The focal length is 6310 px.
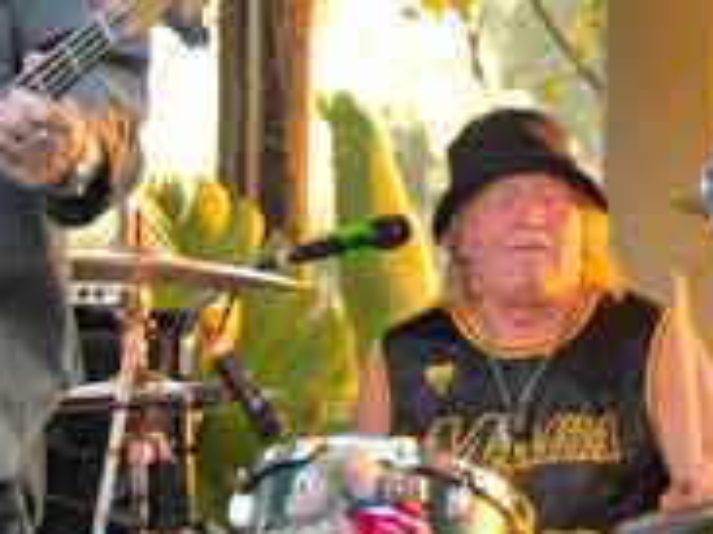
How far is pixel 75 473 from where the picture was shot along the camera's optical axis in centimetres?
1378

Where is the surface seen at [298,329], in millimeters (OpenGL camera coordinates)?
(-178, -190, -19261)

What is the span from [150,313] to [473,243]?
1.58 m

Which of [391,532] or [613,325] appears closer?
[391,532]

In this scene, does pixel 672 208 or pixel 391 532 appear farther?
pixel 672 208

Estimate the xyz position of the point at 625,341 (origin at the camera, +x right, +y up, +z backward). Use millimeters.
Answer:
(629, -173, -14769)

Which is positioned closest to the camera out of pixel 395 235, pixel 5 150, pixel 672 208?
pixel 5 150

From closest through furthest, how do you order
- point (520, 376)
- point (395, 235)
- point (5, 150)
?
point (5, 150) → point (395, 235) → point (520, 376)

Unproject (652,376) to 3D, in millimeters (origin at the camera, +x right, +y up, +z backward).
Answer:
(689, -254, -14694)

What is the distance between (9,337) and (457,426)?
206 inches

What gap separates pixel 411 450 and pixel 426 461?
35 millimetres

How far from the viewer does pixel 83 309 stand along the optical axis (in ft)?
44.4

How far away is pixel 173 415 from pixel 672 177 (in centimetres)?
671

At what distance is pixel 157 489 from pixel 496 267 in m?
1.82

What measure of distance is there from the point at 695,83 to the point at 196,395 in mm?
6903

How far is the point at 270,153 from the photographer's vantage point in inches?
1053

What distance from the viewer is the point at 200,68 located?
110 ft

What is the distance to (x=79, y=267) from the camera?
1357 centimetres

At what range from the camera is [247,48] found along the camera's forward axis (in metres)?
26.8

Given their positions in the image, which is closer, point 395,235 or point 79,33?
point 79,33

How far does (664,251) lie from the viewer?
19.9 meters

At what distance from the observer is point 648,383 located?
1468cm

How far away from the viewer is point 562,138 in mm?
15392
